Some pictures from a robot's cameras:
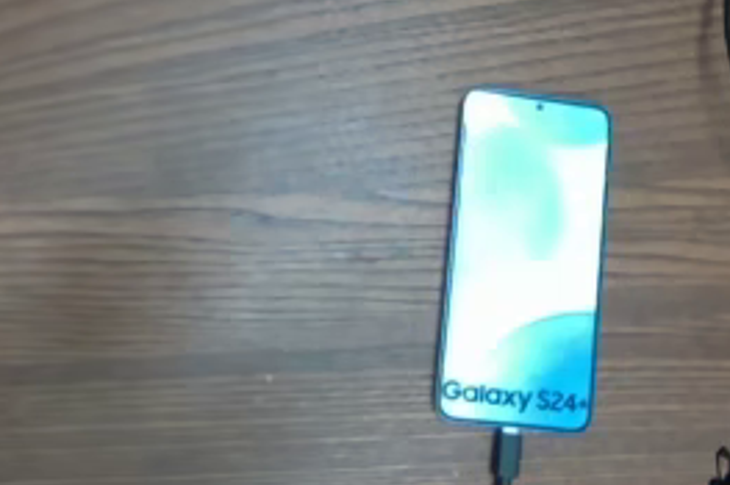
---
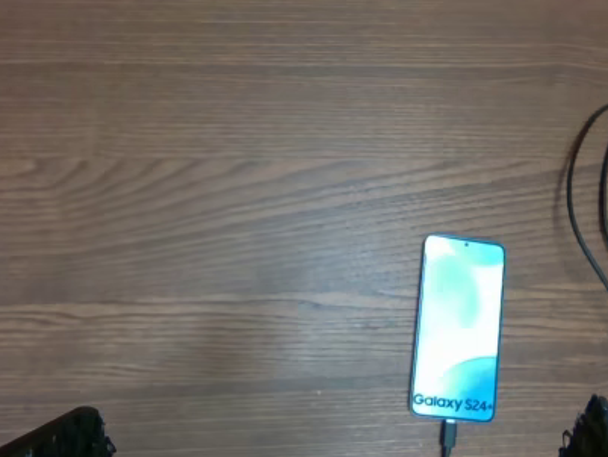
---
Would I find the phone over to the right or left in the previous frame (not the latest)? Right
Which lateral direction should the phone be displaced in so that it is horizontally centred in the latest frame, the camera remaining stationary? Left
